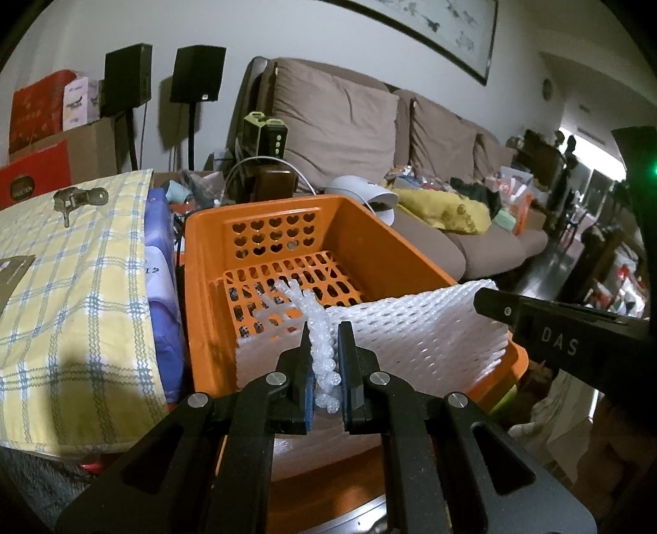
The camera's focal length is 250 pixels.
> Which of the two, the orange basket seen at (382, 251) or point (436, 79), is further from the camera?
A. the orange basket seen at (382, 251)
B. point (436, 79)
B
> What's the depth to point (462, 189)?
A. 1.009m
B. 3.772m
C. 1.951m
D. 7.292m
A
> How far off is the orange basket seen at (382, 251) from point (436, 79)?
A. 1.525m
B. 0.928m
A
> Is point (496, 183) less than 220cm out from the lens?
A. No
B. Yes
B
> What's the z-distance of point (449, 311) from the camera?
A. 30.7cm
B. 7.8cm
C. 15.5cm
C
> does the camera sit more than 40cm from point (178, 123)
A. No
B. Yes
B
